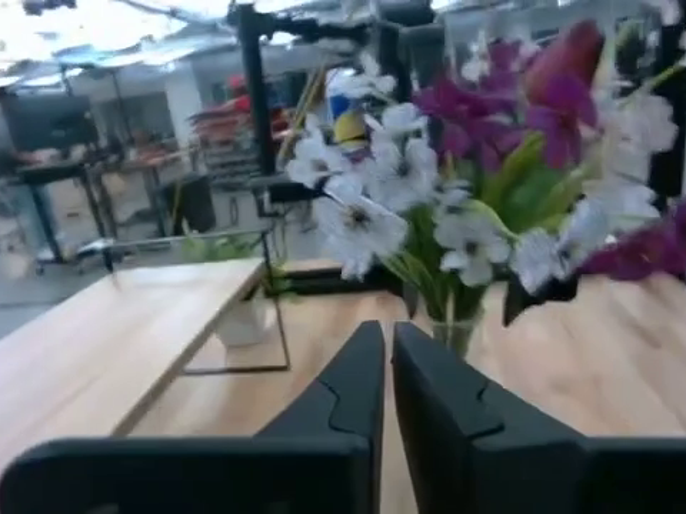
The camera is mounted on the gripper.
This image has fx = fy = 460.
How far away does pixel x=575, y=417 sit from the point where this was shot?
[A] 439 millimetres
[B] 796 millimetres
A
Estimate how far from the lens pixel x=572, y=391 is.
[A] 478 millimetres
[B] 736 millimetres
A
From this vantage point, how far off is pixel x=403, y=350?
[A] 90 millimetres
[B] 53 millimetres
A
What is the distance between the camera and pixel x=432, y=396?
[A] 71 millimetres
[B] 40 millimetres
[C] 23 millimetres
A
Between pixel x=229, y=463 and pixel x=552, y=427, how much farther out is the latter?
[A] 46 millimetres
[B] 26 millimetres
B
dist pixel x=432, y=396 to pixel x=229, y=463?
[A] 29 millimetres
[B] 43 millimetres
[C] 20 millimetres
B
